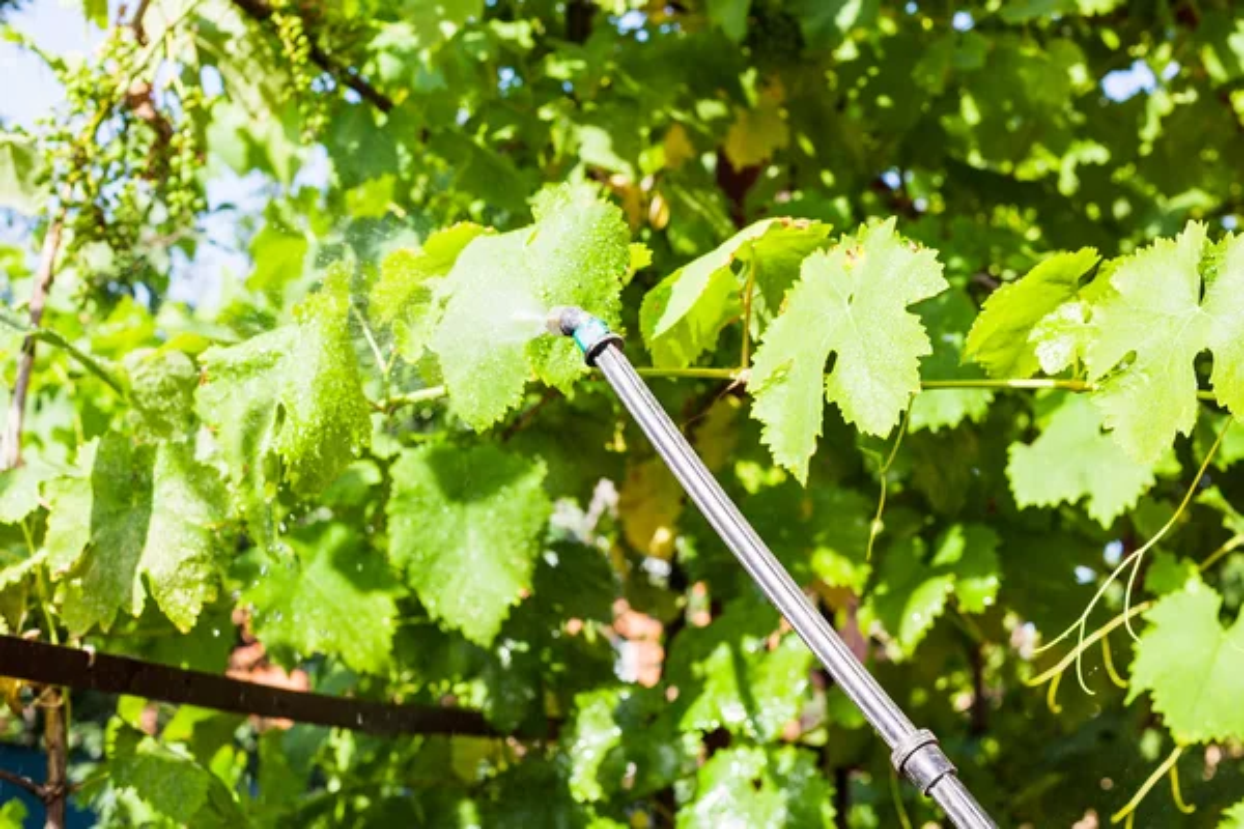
Input: Give me the range from the camera to the thin branch at (743, 380).
Output: ~43.9 inches
Input: Before I go further, how long is the green grape leaf at (289, 403)?
Output: ~5.7 inches
